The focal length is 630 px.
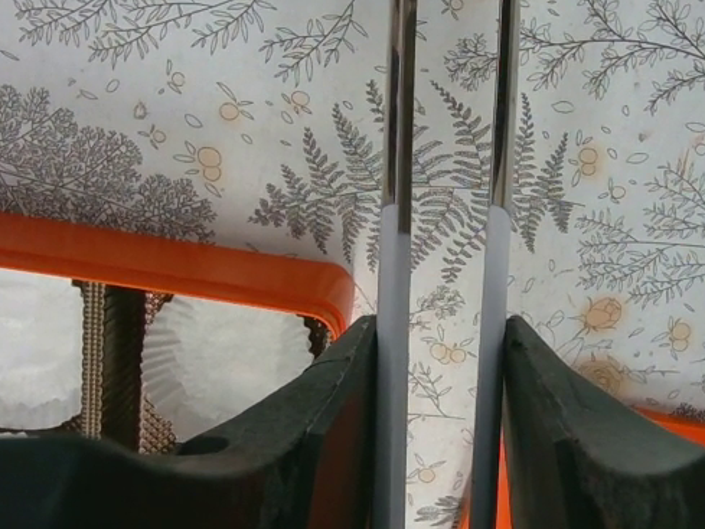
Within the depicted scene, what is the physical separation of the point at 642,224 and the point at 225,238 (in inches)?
8.22

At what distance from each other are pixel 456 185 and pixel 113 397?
0.188 meters

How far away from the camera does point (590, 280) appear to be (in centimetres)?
30.8

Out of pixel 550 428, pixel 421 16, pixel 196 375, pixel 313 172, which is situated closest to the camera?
pixel 550 428

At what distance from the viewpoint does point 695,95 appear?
275 mm

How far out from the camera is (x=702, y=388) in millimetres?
321

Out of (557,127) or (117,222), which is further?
(117,222)

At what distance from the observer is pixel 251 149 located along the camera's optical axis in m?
0.305

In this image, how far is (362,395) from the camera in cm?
9.4

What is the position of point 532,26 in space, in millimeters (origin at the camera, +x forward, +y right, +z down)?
(275, 83, -109)

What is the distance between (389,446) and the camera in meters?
0.126

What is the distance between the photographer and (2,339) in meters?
0.340

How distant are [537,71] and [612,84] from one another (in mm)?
37

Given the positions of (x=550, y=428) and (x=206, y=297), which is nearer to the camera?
(x=550, y=428)

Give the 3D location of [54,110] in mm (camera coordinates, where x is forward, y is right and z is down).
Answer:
(309, -136, -72)

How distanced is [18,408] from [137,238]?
115 millimetres

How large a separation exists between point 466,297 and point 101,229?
7.14 inches

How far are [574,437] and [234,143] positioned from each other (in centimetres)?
25.9

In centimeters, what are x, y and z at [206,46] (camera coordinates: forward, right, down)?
(29.3, -6.5, -9.9)

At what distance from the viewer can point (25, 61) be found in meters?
0.303

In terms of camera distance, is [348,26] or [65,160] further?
[65,160]

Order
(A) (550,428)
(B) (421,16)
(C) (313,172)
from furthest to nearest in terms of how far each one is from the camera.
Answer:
(C) (313,172) > (B) (421,16) > (A) (550,428)

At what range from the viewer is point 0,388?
1.139 ft
